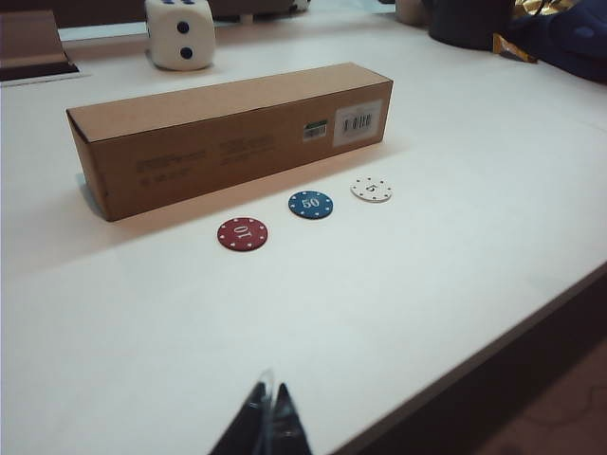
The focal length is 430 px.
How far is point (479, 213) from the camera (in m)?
0.38
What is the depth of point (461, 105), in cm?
57.4
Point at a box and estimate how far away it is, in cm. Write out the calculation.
Location: (232, 132)
Endpoints: (227, 84), (243, 182)
Span in pixels = √((243 - 227)² + (182 - 84)²) = 99 px
Physical span ≈ 9.0 cm
Distance from the camera = focal length · physical span / span in pixels = 430 · 9.0 / 99 = 39.1 cm
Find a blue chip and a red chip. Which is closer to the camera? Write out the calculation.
Blue chip: pixel (311, 204), depth ≈ 37.1 cm
Red chip: pixel (243, 234), depth ≈ 33.2 cm
Depths: 33.2 < 37.1
Closer to the camera: red chip
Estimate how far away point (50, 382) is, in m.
0.23
